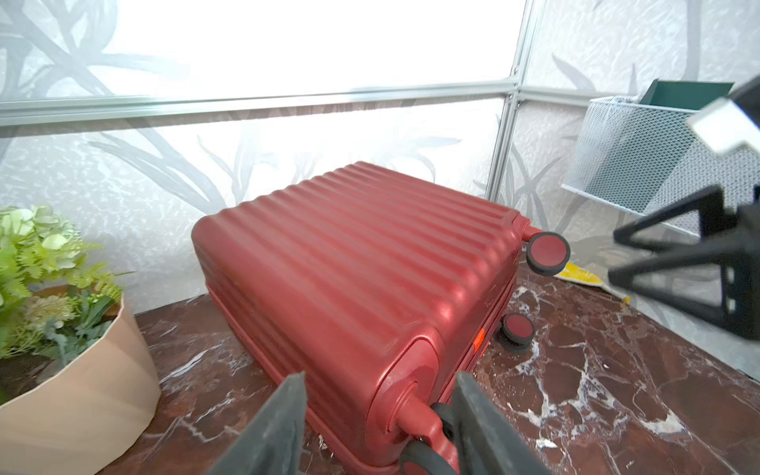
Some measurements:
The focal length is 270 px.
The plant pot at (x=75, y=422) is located 42.8 centimetres from the end effector's fingertips.
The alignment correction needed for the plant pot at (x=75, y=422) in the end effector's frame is 34.4 centimetres left and 22.6 centimetres down.
